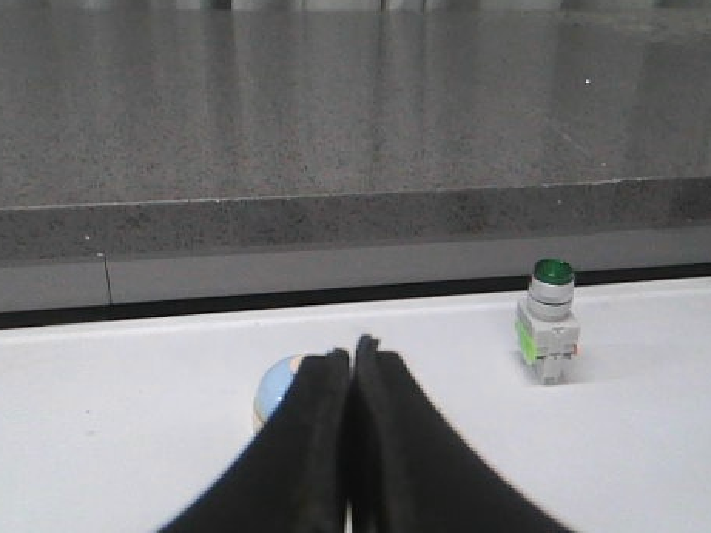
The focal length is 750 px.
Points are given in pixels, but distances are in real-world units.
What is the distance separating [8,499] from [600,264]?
450mm

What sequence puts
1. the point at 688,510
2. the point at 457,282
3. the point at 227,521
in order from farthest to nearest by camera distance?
the point at 457,282 > the point at 688,510 > the point at 227,521

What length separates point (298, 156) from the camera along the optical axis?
0.587m

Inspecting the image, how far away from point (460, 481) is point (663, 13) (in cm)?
121.5

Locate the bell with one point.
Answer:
[275,388]

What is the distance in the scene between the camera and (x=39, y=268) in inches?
20.90

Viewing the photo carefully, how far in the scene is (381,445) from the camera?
89 millimetres

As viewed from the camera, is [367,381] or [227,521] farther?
[367,381]

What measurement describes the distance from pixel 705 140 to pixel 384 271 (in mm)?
298

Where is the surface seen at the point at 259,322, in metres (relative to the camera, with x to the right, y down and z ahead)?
(-0.070, 0.041, 0.556)

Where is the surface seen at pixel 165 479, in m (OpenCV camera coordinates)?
(-0.104, 0.117, 0.424)

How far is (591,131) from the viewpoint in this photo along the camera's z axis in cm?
65.3

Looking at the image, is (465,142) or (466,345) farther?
(465,142)

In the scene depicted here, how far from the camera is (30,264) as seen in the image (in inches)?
20.75

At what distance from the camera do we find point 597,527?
0.406 meters

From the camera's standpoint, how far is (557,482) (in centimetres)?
43.2

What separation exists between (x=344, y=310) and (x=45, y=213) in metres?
0.221

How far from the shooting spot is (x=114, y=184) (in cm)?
52.8
